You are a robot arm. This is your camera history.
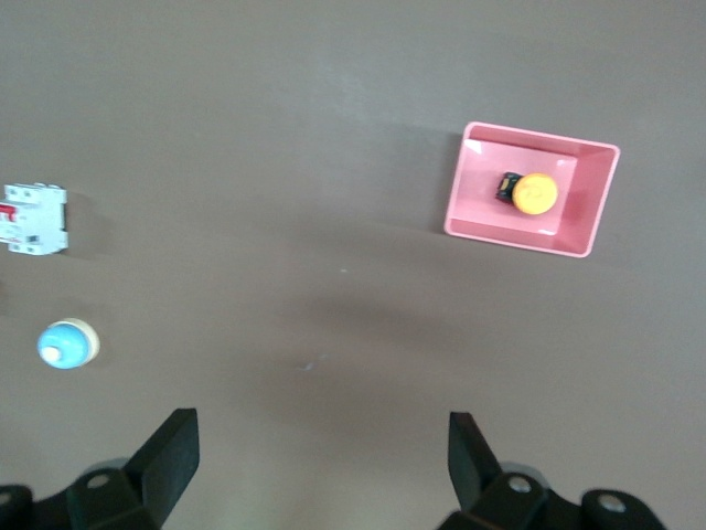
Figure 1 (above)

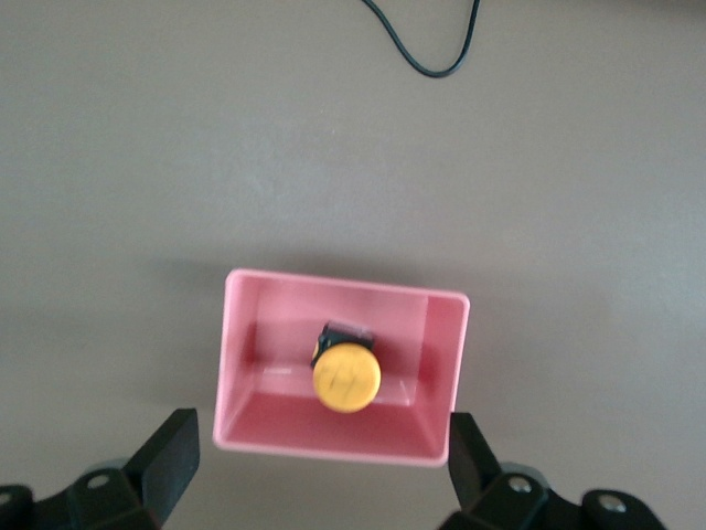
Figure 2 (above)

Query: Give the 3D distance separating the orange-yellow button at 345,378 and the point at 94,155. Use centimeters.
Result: 23.9
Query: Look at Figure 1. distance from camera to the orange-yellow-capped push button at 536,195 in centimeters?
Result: 39.9
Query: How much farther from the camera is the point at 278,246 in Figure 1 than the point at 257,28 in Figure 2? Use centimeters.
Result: 21.1
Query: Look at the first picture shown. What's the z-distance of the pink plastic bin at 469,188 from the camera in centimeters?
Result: 48.1
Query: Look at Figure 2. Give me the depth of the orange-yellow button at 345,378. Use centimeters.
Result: 24.4
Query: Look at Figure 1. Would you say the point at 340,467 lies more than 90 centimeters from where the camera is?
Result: nope
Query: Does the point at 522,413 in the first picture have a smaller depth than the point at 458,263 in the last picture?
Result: nope
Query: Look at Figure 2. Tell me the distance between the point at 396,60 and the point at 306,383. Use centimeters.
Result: 25.0
